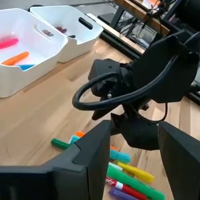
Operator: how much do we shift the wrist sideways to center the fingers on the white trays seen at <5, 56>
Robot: 26 centimeters to the left.
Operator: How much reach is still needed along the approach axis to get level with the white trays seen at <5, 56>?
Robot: Approximately 31 centimeters.
